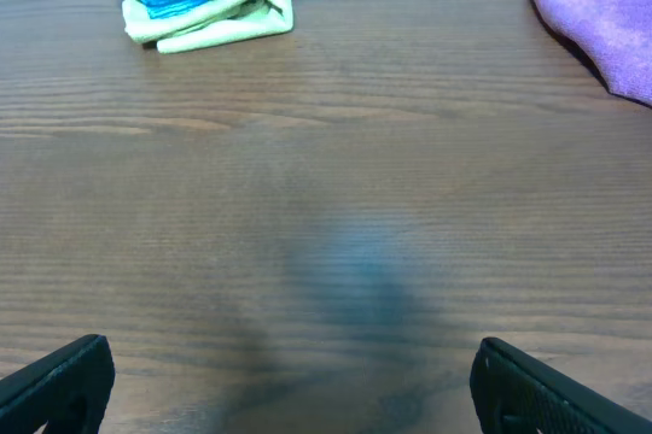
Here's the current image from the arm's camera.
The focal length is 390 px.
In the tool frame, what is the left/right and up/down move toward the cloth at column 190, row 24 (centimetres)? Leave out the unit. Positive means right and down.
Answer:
(-8.7, -7.4)
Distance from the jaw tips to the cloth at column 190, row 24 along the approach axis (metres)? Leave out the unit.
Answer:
0.319
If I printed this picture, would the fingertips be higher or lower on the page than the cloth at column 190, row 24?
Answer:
lower
